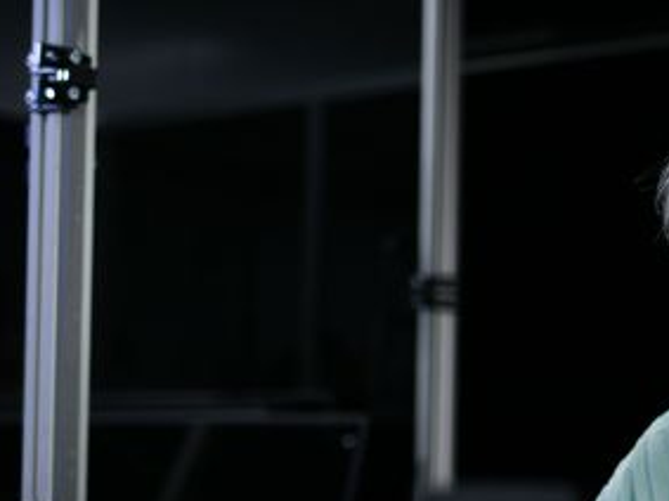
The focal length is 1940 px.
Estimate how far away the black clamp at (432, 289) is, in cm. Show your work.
Endpoints: (411, 291), (459, 291)
Real span ≈ 7.5 cm
Span in the image = 459 - 411 = 48 px
Depth = focal length * real span / span in the image = 1940 * 7.5 / 48 = 303.1 cm
